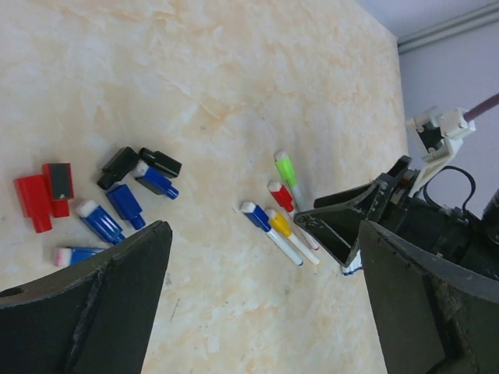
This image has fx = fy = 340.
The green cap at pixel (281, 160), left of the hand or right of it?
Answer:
right
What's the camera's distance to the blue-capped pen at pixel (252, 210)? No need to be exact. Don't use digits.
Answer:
thirty-three centimetres
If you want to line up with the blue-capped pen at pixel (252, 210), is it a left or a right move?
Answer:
left
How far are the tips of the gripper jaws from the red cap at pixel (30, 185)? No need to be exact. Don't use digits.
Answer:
fourteen centimetres
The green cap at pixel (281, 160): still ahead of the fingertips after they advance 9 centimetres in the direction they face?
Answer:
yes
